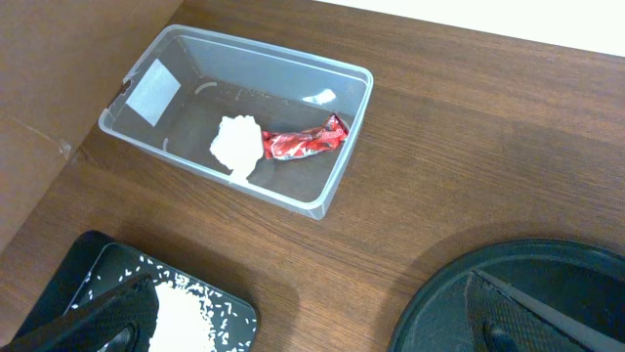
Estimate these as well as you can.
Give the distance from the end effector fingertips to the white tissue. 37.0 centimetres.
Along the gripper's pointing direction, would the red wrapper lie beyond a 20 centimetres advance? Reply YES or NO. YES.
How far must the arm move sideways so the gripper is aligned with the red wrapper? 3.6 centimetres to the left.
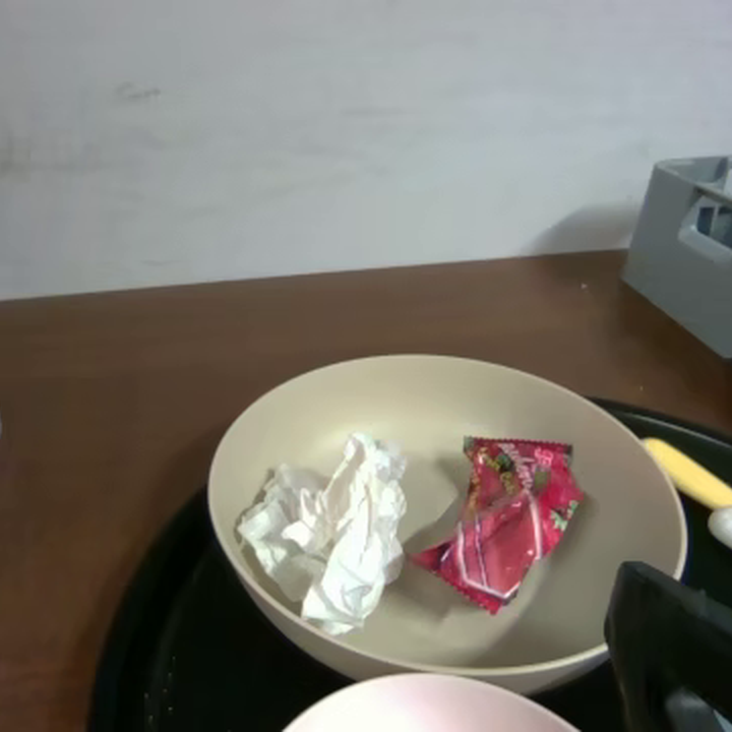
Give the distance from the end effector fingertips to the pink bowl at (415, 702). 15.0 centimetres.
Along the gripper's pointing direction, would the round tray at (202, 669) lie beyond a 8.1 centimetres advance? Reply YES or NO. YES.
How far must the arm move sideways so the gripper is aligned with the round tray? 3.6 centimetres to the left.
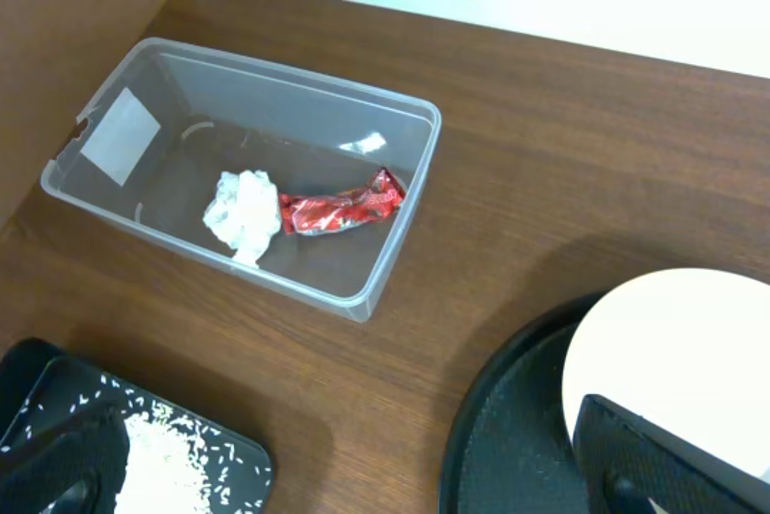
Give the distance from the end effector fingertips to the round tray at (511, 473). 31.3 centimetres.
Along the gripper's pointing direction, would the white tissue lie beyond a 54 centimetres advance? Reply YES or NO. NO.
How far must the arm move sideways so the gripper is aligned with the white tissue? 10.6 centimetres to the left.
